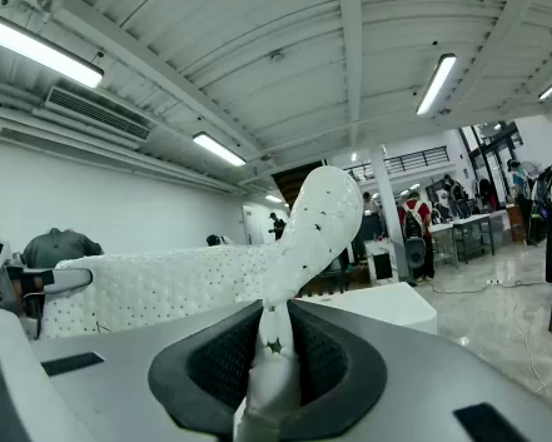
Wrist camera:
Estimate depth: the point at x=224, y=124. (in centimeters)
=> Approximately 214cm.
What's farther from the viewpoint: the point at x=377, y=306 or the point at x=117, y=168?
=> I'd go with the point at x=117, y=168.
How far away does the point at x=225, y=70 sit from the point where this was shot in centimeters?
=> Approximately 153cm.
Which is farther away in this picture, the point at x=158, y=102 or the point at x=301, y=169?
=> That's the point at x=301, y=169.
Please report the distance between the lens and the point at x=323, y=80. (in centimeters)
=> Somewhere near 185cm.
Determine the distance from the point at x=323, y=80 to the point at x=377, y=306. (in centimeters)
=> Close to 236cm.
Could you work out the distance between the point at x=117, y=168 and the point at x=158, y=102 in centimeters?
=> roughly 115cm
